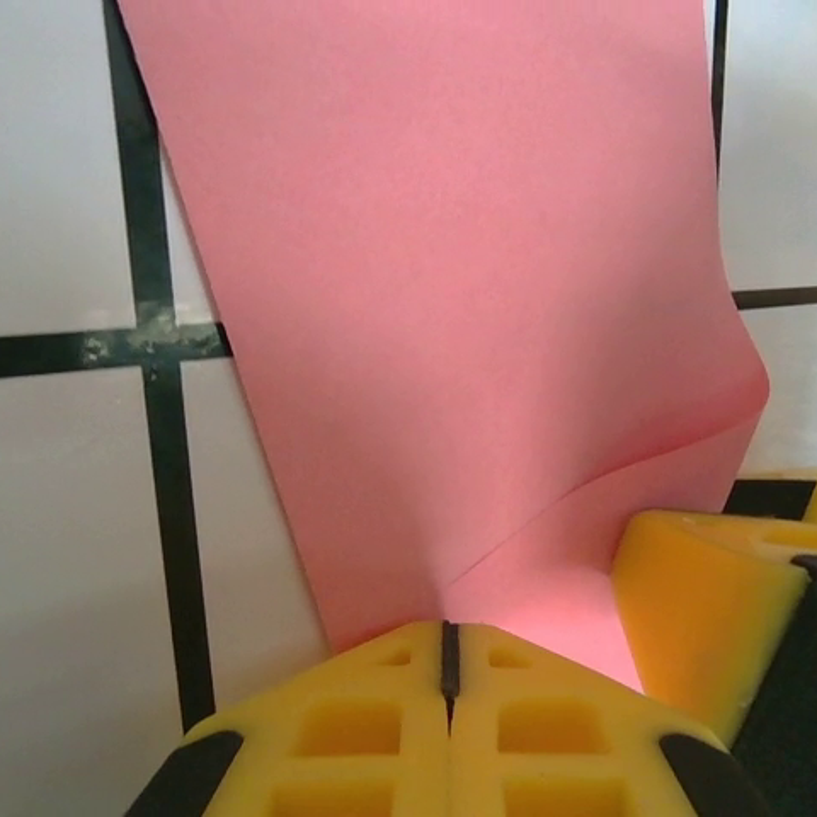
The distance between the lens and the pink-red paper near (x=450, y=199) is 9 centimetres.
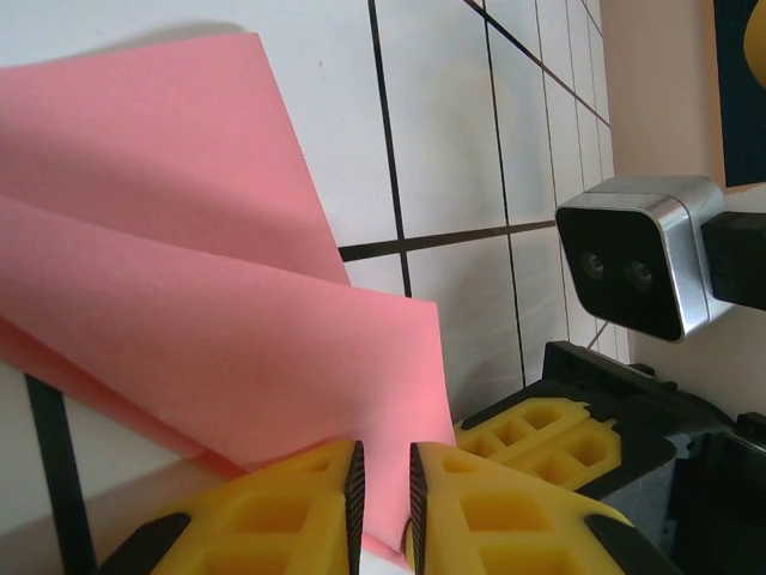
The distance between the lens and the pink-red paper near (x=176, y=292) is 7 centimetres.
